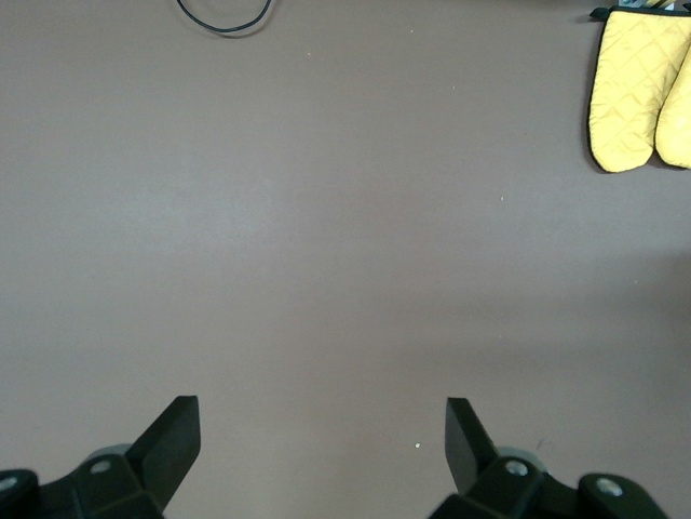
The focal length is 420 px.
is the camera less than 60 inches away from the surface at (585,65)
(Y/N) Y
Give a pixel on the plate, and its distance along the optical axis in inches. Plate not visible
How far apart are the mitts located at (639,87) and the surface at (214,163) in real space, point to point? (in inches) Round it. 25
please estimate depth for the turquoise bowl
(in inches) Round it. Can't see any turquoise bowl
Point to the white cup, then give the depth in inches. No white cup in this image
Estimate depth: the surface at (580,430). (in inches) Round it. 25
